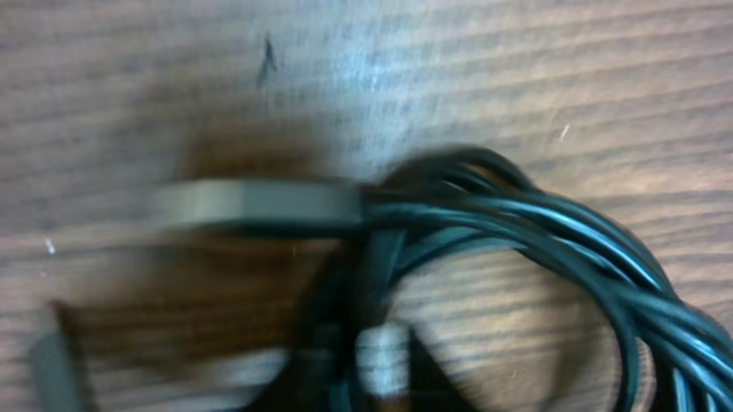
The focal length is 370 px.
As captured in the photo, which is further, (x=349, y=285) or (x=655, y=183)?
(x=655, y=183)

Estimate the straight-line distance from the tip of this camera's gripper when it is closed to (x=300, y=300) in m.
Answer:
0.02

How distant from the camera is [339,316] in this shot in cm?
9.2

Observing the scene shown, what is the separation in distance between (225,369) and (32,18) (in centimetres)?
9.1

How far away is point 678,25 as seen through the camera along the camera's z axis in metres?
0.11

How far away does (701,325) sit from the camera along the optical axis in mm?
97

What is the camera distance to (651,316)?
9.8 cm

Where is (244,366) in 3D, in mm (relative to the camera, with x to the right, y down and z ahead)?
(-33, 43, 99)

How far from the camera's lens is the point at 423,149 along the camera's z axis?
10.0 centimetres

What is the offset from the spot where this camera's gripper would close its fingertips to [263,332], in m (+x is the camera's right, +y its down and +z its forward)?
(-0.027, 0.000, 0.003)

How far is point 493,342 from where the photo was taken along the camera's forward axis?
114 mm

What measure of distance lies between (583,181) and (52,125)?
0.14 m

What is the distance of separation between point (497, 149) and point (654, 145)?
5.4cm

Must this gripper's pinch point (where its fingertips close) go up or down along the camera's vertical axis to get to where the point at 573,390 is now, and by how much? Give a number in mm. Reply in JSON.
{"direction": "down", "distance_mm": 28}

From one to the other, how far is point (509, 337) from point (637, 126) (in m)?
0.08

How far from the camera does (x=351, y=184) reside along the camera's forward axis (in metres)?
0.10

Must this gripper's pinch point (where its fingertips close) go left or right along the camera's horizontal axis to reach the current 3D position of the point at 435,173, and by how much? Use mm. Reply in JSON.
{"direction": "right", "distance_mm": 19}

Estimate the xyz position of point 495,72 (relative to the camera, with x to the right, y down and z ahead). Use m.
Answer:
(0.035, -0.036, 0.101)

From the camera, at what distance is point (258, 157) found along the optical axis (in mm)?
91

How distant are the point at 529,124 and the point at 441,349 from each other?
0.07 meters

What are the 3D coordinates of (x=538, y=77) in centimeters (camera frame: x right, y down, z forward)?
(4.8, -3.6, 10.3)

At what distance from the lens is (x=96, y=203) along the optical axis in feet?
0.28

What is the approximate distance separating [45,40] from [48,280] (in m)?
0.05

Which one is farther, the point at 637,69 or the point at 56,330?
the point at 637,69
